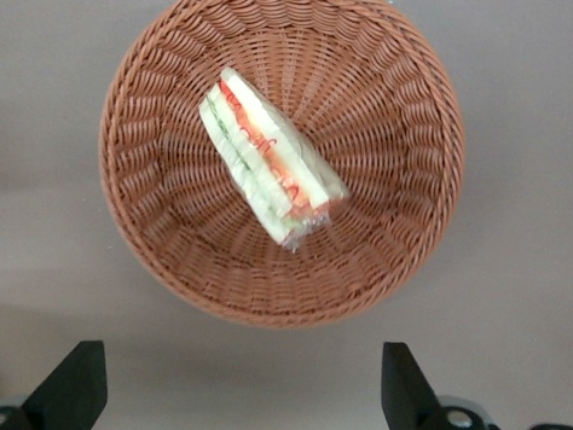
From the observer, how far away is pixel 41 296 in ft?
1.581

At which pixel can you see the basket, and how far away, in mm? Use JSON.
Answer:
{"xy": [152, 216], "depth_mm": 415}

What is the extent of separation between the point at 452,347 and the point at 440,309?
4.7 centimetres

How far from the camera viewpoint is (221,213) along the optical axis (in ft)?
1.420

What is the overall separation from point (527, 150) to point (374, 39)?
181mm

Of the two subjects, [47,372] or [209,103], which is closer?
[209,103]

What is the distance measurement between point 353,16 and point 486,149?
0.580 feet

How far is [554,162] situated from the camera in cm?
42.5

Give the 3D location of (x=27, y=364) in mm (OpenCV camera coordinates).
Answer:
(-282, 162, 510)

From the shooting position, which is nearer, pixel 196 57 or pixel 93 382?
pixel 93 382

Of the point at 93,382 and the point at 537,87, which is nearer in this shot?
the point at 93,382

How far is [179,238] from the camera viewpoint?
1.415 ft

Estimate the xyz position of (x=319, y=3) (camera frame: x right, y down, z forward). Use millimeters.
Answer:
(24, -155, 336)

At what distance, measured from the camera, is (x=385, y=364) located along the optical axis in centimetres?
14.3

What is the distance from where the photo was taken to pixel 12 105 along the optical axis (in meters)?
0.417

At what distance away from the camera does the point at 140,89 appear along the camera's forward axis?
0.369 meters

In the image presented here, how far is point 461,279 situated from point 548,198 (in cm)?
11.0

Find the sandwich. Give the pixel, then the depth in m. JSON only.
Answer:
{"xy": [270, 172], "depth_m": 0.324}

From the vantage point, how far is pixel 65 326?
1.619ft
